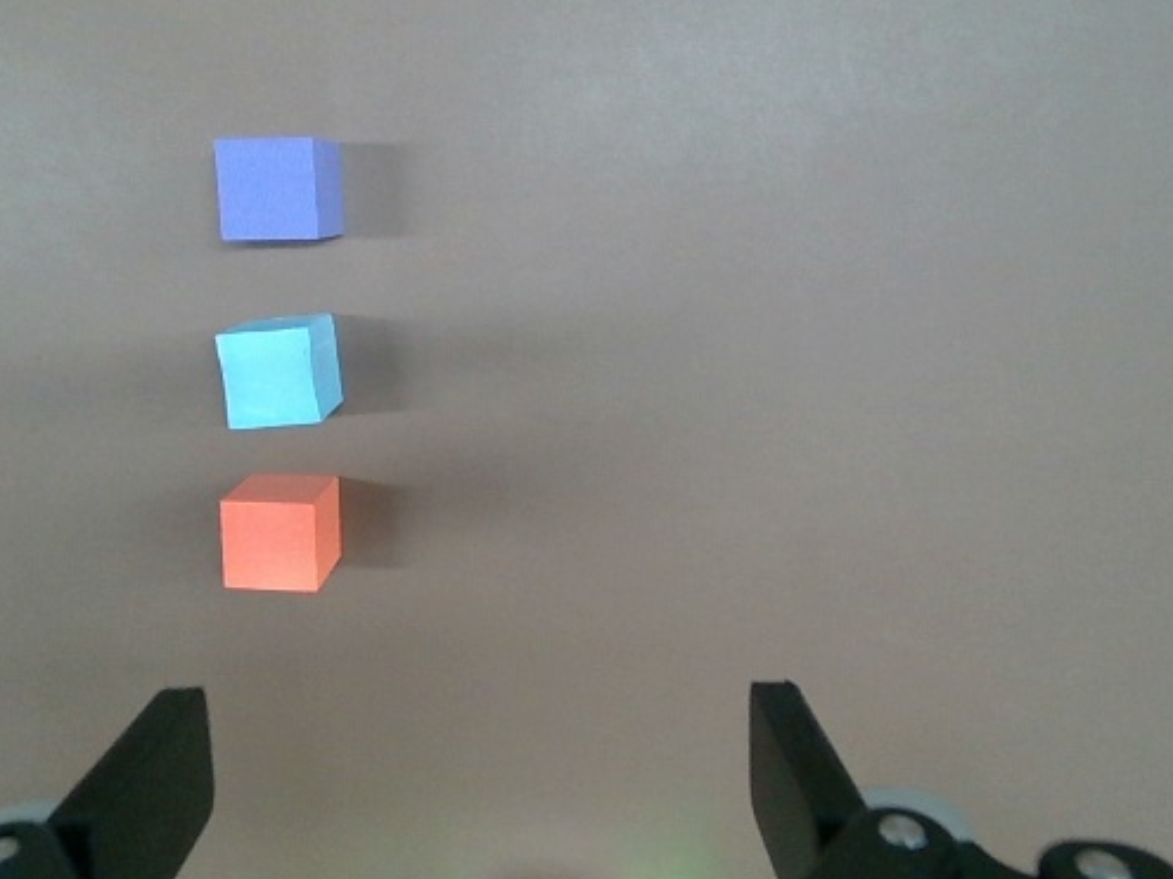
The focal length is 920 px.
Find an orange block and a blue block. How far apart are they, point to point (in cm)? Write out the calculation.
Orange block: at (280, 517), depth: about 59.0 cm
Blue block: at (280, 363), depth: about 55.3 cm
Offset in the image plane: about 10.0 cm
Depth offset = 59.0 - 55.3 = 3.7 cm
Straight-line distance = sqrt(offset in the image plane^2 + depth offset^2) = sqrt(10.0^2 + 3.7^2) = 10.7 cm
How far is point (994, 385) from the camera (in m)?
0.609
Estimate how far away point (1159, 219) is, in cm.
58.3
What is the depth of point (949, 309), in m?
0.601
